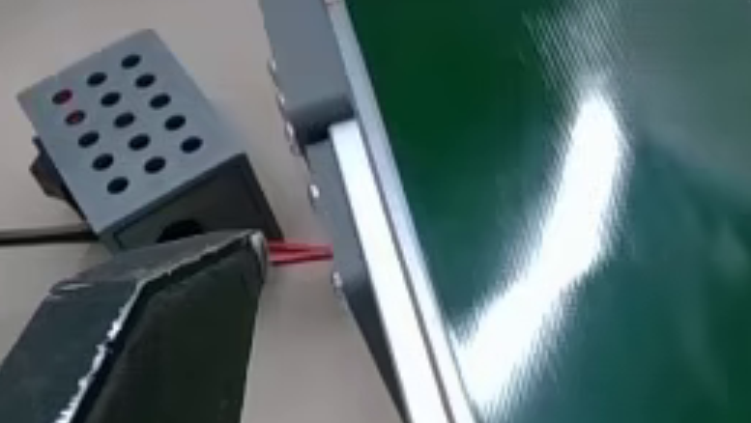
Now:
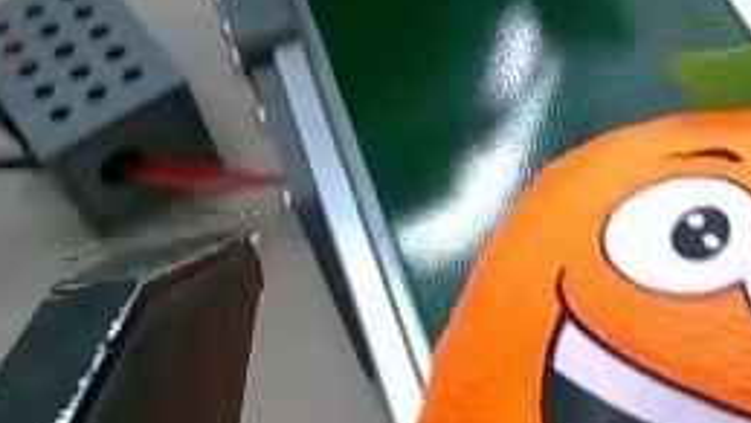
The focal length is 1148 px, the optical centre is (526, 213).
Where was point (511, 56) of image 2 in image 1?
[574, 128]
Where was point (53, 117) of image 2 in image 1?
[112, 188]
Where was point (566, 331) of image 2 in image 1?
moved
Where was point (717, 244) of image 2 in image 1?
moved
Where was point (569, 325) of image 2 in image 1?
moved
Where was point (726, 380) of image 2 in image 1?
moved
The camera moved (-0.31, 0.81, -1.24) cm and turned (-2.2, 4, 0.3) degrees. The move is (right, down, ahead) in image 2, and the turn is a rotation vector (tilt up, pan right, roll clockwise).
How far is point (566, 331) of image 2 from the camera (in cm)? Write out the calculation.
In image 1: it moved, so can't triangulate
Depth by eye ≈ 15.7 cm
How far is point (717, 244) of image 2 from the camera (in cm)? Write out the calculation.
In image 1: it moved, so can't triangulate
Depth by eye ≈ 15.9 cm
